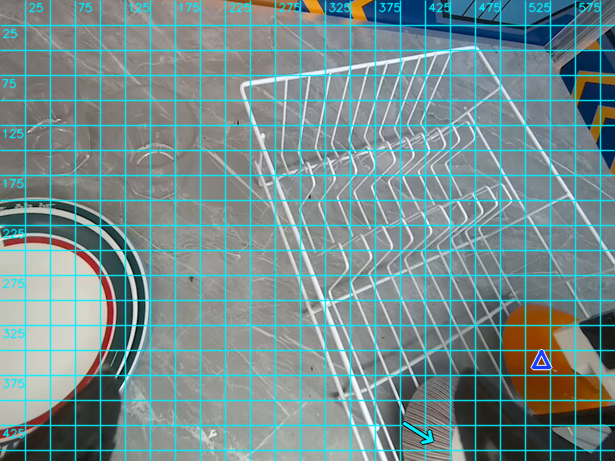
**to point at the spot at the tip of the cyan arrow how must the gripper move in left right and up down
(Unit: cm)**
right 12.8 cm; down 23.3 cm

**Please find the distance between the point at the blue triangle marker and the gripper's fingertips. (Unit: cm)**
38.5 cm

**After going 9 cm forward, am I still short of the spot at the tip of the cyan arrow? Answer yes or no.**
yes

